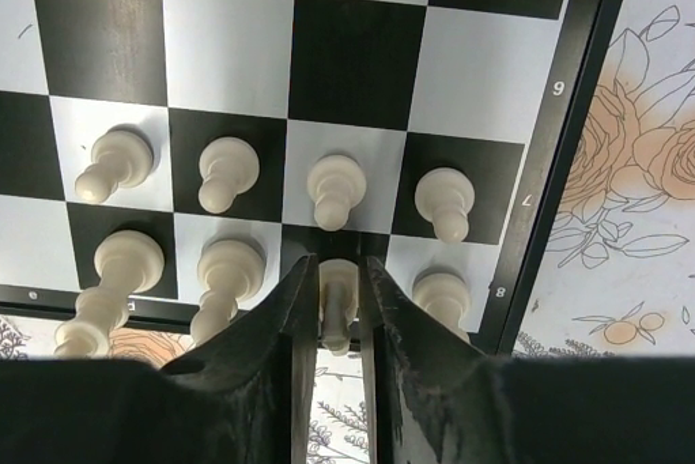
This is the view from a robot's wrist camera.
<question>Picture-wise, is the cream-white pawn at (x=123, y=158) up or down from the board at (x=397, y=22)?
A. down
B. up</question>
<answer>A. down</answer>
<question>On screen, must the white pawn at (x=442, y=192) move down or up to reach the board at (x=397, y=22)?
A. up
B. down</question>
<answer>A. up</answer>
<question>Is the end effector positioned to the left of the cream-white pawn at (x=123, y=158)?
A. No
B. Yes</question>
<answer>A. No</answer>
